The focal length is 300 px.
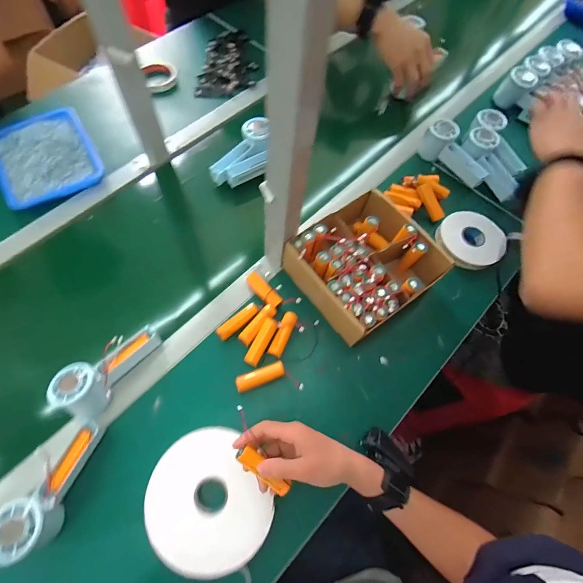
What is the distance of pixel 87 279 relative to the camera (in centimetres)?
90.9

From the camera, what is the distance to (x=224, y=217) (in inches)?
39.29

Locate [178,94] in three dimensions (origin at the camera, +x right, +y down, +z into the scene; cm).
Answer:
(-26.8, -45.5, 72.2)

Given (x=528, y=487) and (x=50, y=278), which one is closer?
(x=528, y=487)

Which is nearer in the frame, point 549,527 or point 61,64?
point 549,527

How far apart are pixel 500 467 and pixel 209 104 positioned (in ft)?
3.728

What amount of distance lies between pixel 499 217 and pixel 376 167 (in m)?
0.389

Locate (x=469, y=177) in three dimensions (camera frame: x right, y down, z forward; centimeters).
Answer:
(34.2, -21.8, 64.1)

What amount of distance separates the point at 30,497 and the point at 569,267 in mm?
671

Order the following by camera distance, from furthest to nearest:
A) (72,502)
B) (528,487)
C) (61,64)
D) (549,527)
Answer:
(61,64) → (528,487) → (549,527) → (72,502)

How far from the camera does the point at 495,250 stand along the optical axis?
22.06 inches

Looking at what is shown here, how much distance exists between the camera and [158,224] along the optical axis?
1009 mm

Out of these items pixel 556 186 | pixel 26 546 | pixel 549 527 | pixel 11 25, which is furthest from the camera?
pixel 11 25

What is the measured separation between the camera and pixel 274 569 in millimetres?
410

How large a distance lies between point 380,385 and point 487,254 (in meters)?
0.311

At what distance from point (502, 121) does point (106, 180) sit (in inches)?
31.70

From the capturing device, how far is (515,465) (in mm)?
753

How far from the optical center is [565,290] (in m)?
0.367

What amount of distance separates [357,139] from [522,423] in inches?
36.39

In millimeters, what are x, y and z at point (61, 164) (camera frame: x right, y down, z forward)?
(-455, -246, 578)

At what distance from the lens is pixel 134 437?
40.3 centimetres

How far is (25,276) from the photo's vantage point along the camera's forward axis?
2.638 feet

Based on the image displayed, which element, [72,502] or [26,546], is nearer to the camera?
[26,546]
